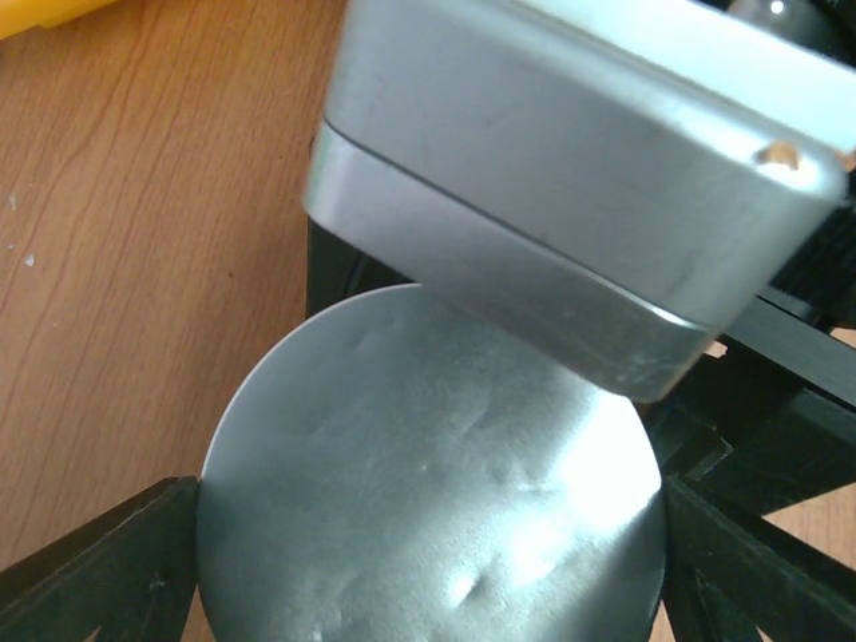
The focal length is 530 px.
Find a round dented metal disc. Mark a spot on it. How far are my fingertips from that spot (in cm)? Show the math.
Where the fingertips would meet: pixel (426, 512), depth ≈ 9.5 cm
Round dented metal disc: pixel (420, 482), depth ≈ 8.7 cm
Ahead = object depth - fingertip depth = 8.7 - 9.5 = -0.8 cm
Right of the fingertips ≈ -0.1 cm
Down from the fingertips ≈ -0.8 cm
Straight-line distance = √(ahead² + right² + down²) = √((-0.8)² + (-0.1)² + (-0.8)²) = 1.1 cm
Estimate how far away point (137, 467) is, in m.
0.161
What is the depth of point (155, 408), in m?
0.165
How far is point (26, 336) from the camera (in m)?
0.173
